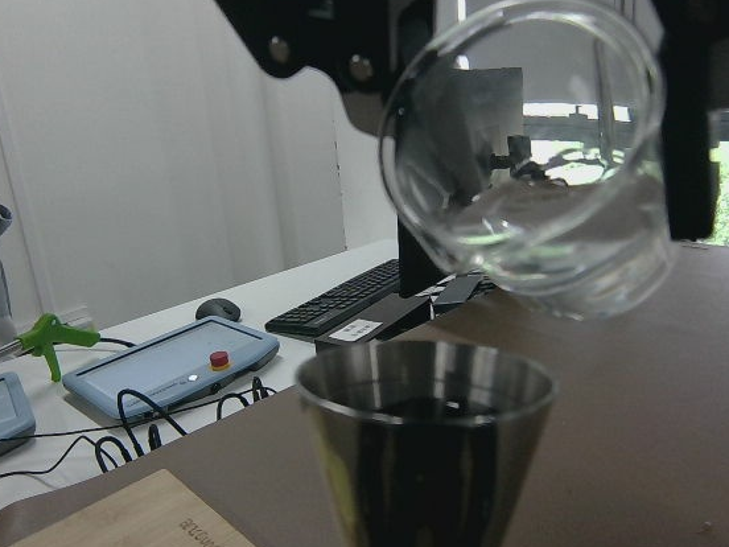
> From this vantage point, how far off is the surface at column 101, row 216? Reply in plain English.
2.47 m.
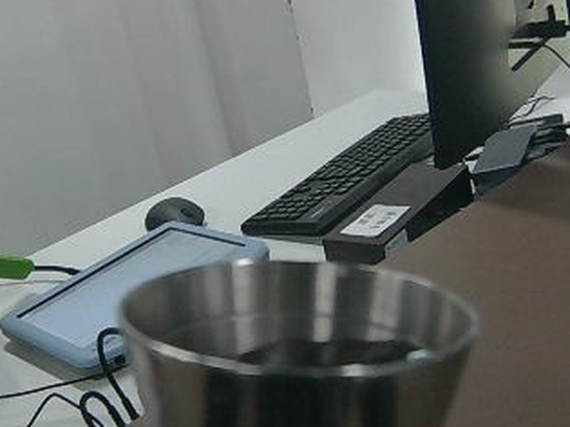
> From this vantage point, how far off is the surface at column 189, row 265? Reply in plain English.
1.09 m.
